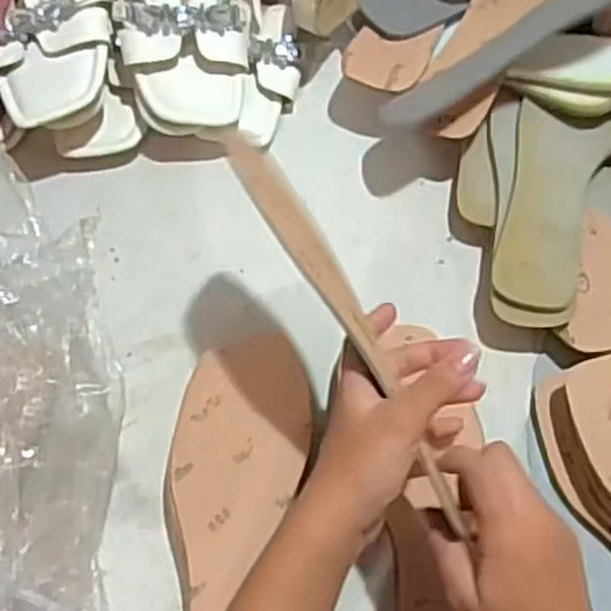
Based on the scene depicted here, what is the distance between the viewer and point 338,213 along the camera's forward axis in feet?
2.053

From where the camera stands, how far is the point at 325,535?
1.254 ft

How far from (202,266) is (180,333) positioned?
5.3 cm

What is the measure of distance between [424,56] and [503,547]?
0.380m

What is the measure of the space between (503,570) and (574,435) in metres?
0.158

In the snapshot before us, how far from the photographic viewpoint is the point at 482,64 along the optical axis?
0.584 meters

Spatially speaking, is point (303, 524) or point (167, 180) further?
point (167, 180)

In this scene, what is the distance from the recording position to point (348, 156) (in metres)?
0.650

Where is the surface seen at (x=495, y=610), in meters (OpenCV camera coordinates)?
(0.094, 0.149, 0.389)

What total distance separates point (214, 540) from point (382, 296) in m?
0.210

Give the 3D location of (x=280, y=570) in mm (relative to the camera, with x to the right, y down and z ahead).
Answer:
(-10, 123, 379)

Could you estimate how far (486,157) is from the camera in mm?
606

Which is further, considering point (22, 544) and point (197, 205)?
point (197, 205)

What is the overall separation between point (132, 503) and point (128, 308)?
146 millimetres

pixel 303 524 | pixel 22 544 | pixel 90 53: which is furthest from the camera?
pixel 90 53

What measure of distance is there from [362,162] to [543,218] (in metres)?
0.157

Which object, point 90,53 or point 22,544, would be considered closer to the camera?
point 22,544

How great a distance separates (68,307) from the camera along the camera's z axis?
0.549 m

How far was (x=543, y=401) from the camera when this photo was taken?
1.841 feet

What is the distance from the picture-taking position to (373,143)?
654 mm

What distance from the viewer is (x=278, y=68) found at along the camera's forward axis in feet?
2.153

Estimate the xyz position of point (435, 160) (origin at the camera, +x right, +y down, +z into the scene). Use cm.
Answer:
(10.4, -11.3, 63.3)

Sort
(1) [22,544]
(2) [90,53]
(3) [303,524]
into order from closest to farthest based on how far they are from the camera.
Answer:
(3) [303,524], (1) [22,544], (2) [90,53]
